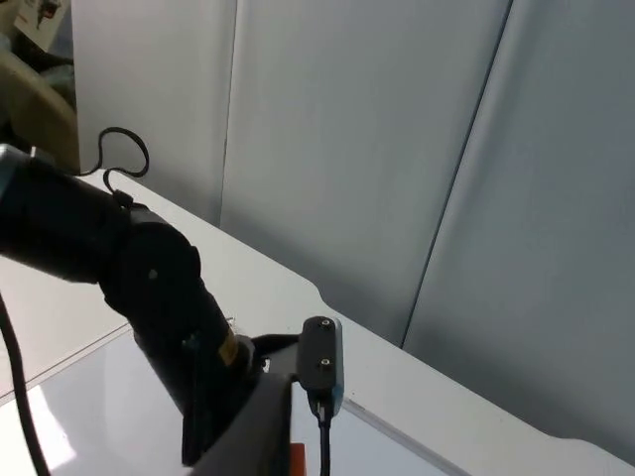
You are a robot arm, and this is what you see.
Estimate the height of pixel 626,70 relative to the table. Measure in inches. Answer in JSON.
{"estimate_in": 16.1}
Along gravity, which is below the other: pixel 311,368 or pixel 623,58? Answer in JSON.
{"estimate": "pixel 311,368"}
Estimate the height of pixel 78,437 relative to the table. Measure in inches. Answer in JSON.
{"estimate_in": 0.0}
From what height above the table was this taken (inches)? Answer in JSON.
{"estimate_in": 20.7}
